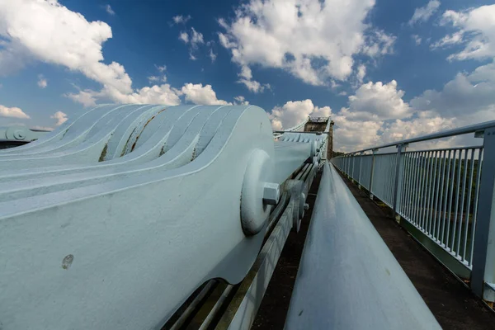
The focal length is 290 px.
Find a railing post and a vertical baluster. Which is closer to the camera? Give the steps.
Railing post: at (398, 179), depth ≈ 413.1 cm
Vertical baluster: at (476, 201), depth ≈ 233.1 cm
Comparison: 233.1 < 413.1
Closer to the camera: vertical baluster
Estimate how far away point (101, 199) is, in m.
1.063
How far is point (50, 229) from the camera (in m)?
0.970
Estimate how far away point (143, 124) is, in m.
2.148
